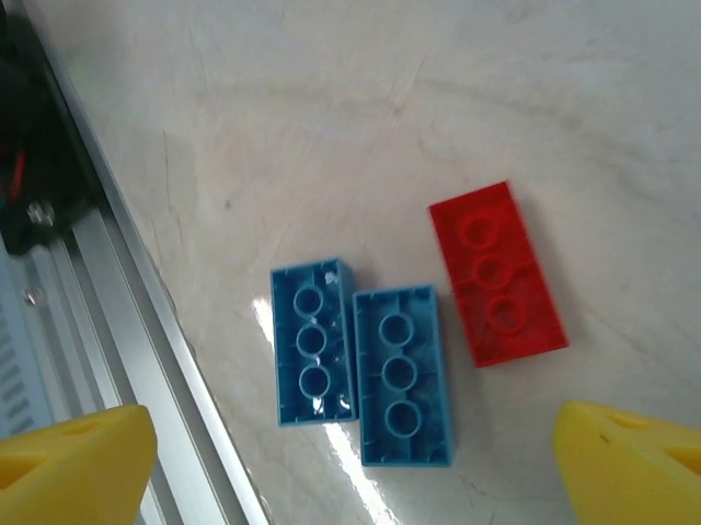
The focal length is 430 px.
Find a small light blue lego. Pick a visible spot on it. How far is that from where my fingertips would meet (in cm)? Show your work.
Where the fingertips would meet: pixel (352, 426), depth ~ 9.3 cm
Small light blue lego: pixel (402, 388), depth ~ 15.6 cm
Forward = object depth - fingertip depth = 15.6 - 9.3 = 6.3 cm
Right of the fingertips ~ 1.9 cm
Down from the fingertips ~ 1.0 cm
Total distance = sqrt(forward**2 + right**2 + down**2) = sqrt(6.3**2 + 1.9**2 + 1.0**2) = 6.7 cm
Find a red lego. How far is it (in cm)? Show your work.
Location: (509, 317)
Edges: (469, 194), (523, 357)
Apparent size = sqrt((523 - 469)**2 + (357 - 194)**2) = 172 px
Physical size ~ 6.3 cm
Depth = focal length * physical size / apparent size = 430 * 6.3 / 172 = 15.8 cm
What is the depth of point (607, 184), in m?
0.171
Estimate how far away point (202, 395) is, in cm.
20.6
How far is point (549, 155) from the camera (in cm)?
18.1
